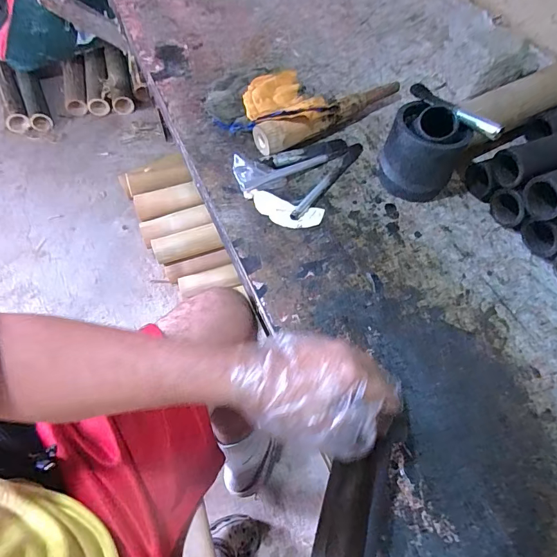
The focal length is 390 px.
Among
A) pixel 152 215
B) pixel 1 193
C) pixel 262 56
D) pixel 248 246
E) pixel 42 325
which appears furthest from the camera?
pixel 1 193

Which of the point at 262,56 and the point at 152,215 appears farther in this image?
the point at 152,215

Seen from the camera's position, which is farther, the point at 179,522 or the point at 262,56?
the point at 262,56

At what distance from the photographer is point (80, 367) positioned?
31.9cm

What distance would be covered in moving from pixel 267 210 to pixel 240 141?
158 mm

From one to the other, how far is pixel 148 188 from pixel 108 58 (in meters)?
0.621

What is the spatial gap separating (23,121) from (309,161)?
1267 millimetres

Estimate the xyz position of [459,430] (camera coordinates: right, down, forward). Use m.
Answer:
(0.198, 0.166, 0.425)

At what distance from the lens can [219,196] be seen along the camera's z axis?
57.9 cm

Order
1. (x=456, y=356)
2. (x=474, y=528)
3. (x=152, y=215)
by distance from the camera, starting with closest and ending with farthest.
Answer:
(x=474, y=528)
(x=456, y=356)
(x=152, y=215)

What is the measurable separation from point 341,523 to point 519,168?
466 millimetres

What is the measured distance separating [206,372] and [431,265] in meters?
0.347

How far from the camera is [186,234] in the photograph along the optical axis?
102.9 cm

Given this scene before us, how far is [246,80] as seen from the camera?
2.254ft

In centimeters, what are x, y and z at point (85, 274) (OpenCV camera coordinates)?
(-55.2, -1.0, 110.9)

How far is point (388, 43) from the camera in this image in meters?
0.770

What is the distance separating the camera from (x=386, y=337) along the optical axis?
47.4 centimetres

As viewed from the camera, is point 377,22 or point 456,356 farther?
point 377,22

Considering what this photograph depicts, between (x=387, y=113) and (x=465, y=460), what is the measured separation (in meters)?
0.549

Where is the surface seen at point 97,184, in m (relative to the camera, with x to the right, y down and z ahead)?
(-0.594, -0.309, 1.275)

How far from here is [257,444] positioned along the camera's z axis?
761 mm

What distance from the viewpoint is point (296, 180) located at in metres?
0.592

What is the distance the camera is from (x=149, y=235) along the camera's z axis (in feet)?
3.488
